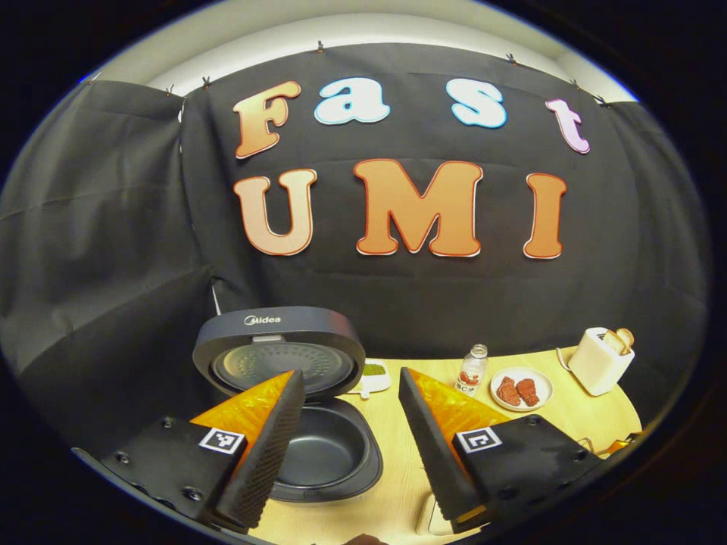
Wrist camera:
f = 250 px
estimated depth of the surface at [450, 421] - 80 millimetres
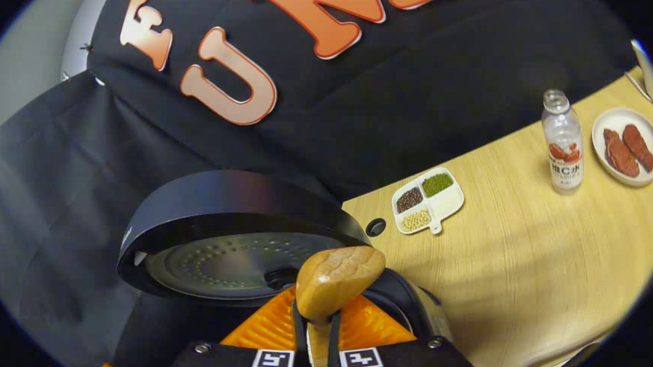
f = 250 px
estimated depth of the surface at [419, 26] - 367 millimetres
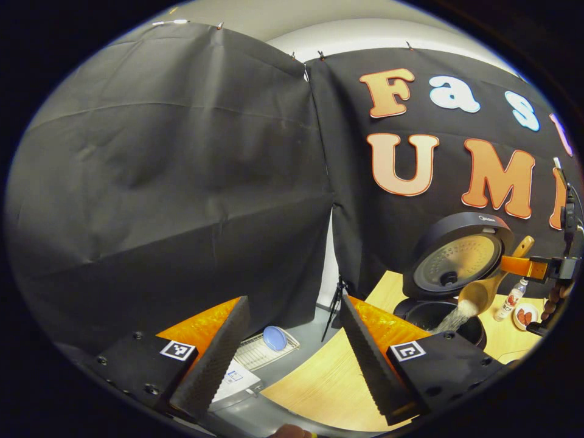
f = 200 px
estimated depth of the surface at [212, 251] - 474 millimetres
